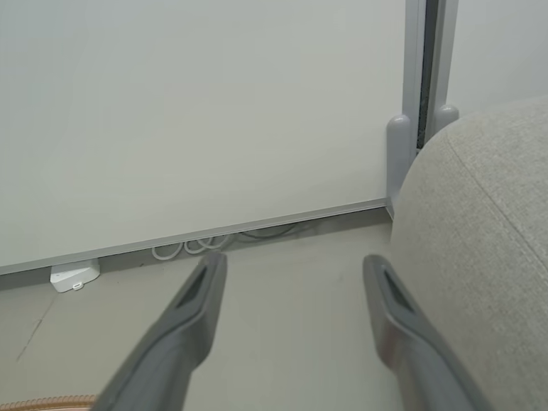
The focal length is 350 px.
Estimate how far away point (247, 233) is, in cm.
79.2
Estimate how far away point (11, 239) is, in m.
0.659
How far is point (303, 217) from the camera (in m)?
0.694
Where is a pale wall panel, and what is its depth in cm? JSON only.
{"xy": [130, 99], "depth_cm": 51.6}
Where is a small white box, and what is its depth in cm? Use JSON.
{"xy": [75, 274], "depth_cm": 72.7}
